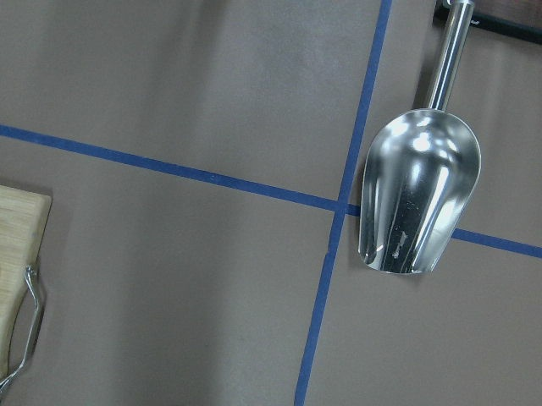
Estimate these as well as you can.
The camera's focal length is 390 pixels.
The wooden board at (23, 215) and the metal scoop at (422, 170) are 14 inches apart.
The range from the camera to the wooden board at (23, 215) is 13 inches.
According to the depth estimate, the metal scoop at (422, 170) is 13 inches from the camera.
